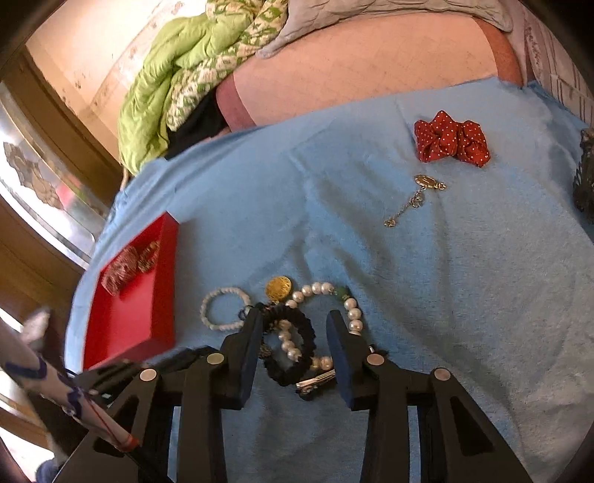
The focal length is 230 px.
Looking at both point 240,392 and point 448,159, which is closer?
point 240,392

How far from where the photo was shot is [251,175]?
34.3 centimetres

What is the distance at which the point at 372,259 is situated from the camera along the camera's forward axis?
0.583 feet

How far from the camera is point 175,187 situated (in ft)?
1.52

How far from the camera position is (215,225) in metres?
0.31

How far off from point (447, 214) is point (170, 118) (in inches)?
29.40

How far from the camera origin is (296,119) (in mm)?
421

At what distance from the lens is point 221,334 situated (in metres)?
0.20

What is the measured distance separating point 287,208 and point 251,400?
7.90 inches

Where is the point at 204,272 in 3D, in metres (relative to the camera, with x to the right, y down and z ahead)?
(-0.107, 0.020, 0.260)

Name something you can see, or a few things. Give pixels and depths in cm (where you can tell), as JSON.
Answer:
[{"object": "gold chain", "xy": [412, 201]}, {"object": "white bead bracelet", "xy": [225, 308]}, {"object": "gold round pendant", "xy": [279, 288], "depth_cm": 19.9}, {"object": "red dotted scrunchie", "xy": [451, 141], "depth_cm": 16.7}, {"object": "green quilt", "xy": [167, 93], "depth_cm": 50.2}]

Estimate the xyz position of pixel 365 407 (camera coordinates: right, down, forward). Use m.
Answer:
(0.026, 0.053, 0.064)

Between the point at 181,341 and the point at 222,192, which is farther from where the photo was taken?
the point at 222,192

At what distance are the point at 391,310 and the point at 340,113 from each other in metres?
0.37

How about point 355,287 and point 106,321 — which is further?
point 106,321

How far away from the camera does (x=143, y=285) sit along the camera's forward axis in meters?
0.31

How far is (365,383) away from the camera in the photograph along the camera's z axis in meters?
0.07

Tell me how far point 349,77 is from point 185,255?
1.533ft
